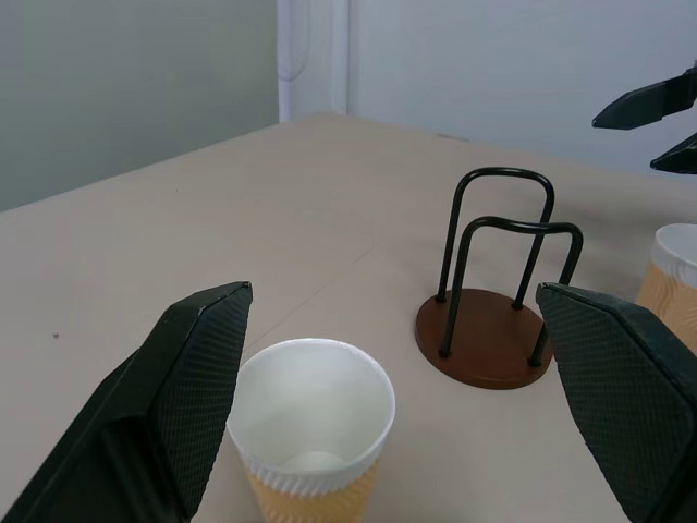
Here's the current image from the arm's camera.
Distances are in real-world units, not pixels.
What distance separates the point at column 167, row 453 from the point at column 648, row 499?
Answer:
7.3 cm
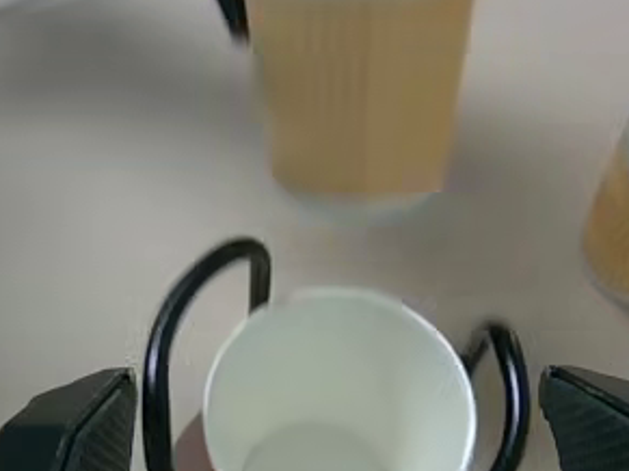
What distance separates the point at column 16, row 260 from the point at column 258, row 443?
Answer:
12.9 cm
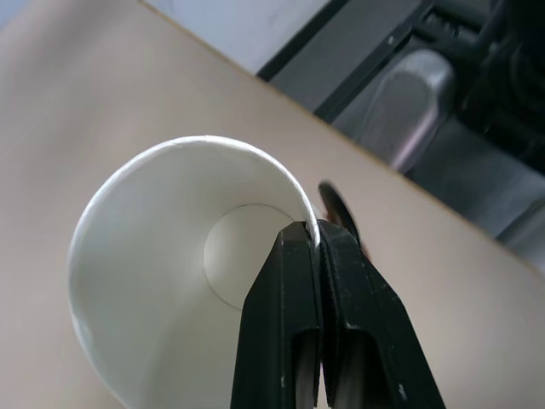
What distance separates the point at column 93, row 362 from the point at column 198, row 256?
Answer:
7.0 cm
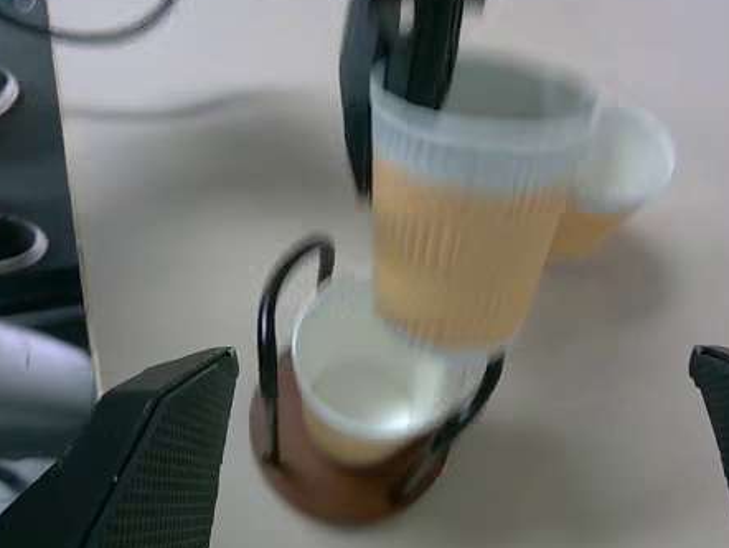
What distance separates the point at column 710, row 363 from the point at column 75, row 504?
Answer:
8.8 cm
